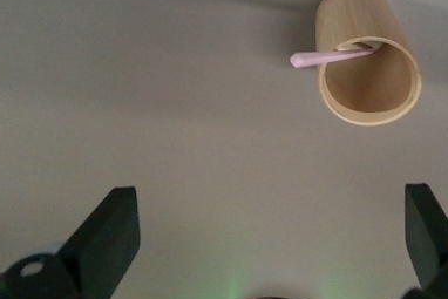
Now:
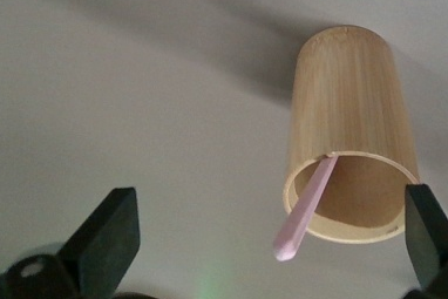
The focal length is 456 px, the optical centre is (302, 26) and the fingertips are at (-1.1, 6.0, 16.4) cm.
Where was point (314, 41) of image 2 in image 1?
[321, 4]
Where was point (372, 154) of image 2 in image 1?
[364, 38]
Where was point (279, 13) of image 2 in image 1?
out of view
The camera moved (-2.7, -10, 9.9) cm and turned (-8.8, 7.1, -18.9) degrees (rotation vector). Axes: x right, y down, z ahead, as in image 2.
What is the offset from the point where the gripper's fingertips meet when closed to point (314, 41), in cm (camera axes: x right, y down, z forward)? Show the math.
In image 1: (321, 4)
Lens distortion: small
With the camera's turn undone = (321, 4) rotated by (8.8, -7.1, 18.9) degrees = (283, -68)
Shift in y = -68 - 41 = -109 px
Pixels from centre = -68 - 26 = -94 px
Depth = (focal length × move down - pixels from centre × move ahead) / shift = (456 × (-10) - (-94) × 9.9) / (-109) = (-4560 - (-930.6)) / (-109) = -3629.4 / (-109) = 33.3 cm
Right of the camera = (x - centre x) × depth / focal length = (314 - 302) × 33.3 / 456 = 0.9 cm
Down from the camera = (y - centre y) × depth / focal length = (41 - 26) × 33.3 / 456 = 1.1 cm
From the fingertips = (right, down, depth) - fingertips = (0.9, 1.1, 33.3) - (-1.1, 6.0, 16.4) = (2.0, -4.9, 16.9) cm
Is that point where the fingertips would close? no
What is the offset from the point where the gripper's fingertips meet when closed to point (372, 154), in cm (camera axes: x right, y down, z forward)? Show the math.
In image 1: (364, 38)
Lens distortion: small
With the camera's turn undone = (364, 38) rotated by (8.8, -7.1, 18.9) degrees = (312, -21)
Shift in y = -21 - 154 = -175 px
Pixels from centre = -21 - 26 = -47 px
Depth = (focal length × move down - pixels from centre × move ahead) / shift = (456 × (-10) - (-47) × 9.9) / (-175) = (-4560 - (-465.3)) / (-175) = -4094.7 / (-175) = 23.4 cm
Right of the camera = (x - centre x) × depth / focal length = (372 - 302) × 23.4 / 456 = 3.6 cm
Down from the camera = (y - centre y) × depth / focal length = (154 - 26) × 23.4 / 456 = 6.6 cm
From the fingertips = (right, down, depth) - fingertips = (3.6, 6.6, 23.4) - (-1.1, 6.0, 16.4) = (4.7, 0.6, 7.0) cm
Is that point where the fingertips would close? no
